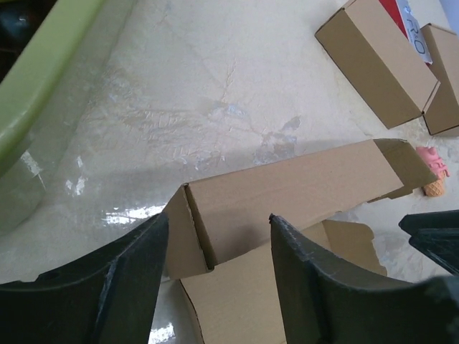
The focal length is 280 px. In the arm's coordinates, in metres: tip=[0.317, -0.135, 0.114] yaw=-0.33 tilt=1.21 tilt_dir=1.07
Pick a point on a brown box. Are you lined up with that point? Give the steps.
Brown box: pixel (219, 214)
Where the gripper would land if lowered straight down: (214, 221)
Gap right in the image ≈ 0.002 m
Gap up in the image ≈ 0.005 m
Image right, in the arm's axes = (cos(yaw), sin(yaw)) = (cos(-0.33), sin(-0.33)) = (0.946, -0.324)
Image up, in the arm's axes = (-sin(yaw), cos(yaw)) = (0.324, 0.946)
Move = gap right × image right + gap up × image up = 0.002 × (0.946, -0.324) + 0.005 × (0.324, 0.946) = (0.004, 0.004) m
Goal = tip + move = (0.317, -0.135) + (0.004, 0.004) = (0.321, -0.131) m
Distance to move = √(0.004² + 0.004²) = 0.006 m
Lined up (within 0.02 m)? 0.006 < 0.02, so yes
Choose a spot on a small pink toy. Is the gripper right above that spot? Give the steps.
Small pink toy: pixel (434, 189)
Where the gripper would land if lowered straight down: (214, 221)
Gap right in the image ≈ 0.367 m
Gap up in the image ≈ 0.083 m
Image right, in the arm's axes = (cos(yaw), sin(yaw)) = (cos(-0.33), sin(-0.33)) = (0.946, -0.324)
Image up, in the arm's axes = (-sin(yaw), cos(yaw)) = (0.324, 0.946)
Move = gap right × image right + gap up × image up = 0.367 × (0.946, -0.324) + 0.083 × (0.324, 0.946) = (0.374, -0.040) m
Goal = tip + move = (0.317, -0.135) + (0.374, -0.040) = (0.691, -0.175) m
Distance to move = √(0.374² + (-0.040)²) = 0.376 m
Lined up (within 0.02 m)? 0.376 ≥ 0.02, so no
